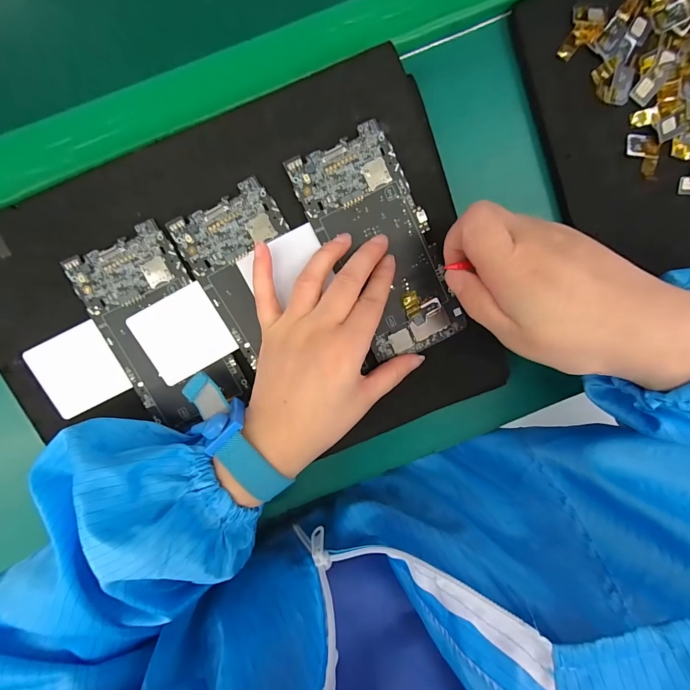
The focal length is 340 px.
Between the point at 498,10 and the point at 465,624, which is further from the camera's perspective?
the point at 498,10

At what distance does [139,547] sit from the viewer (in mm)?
167

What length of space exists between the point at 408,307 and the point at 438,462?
0.14 metres

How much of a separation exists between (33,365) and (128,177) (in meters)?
0.15

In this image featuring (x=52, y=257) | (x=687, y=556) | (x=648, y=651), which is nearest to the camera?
(x=648, y=651)

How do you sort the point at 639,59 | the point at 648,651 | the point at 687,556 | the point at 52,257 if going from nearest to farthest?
the point at 648,651 → the point at 687,556 → the point at 52,257 → the point at 639,59

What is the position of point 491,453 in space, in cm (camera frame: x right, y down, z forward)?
(12.2, 9.1, 28.2)

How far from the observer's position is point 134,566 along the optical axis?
0.17m

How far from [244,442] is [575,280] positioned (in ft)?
0.65

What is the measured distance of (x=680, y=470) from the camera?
203 mm

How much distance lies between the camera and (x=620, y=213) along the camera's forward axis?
26.2cm

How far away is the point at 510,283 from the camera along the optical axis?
6.98 inches

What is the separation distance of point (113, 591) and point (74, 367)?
162mm

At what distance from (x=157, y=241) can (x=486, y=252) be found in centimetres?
20.9

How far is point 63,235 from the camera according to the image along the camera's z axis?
22.4cm

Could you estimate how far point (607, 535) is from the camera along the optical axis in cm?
21.4

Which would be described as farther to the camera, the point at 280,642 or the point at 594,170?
the point at 594,170

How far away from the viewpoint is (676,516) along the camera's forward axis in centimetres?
19.0

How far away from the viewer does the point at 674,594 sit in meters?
0.18

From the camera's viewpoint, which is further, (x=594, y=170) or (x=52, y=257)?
(x=594, y=170)

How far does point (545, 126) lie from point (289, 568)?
373 mm

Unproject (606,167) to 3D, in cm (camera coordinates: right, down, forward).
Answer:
(20.1, -13.6, 26.0)

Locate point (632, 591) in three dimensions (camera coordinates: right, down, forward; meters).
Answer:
(0.161, 0.139, 0.190)
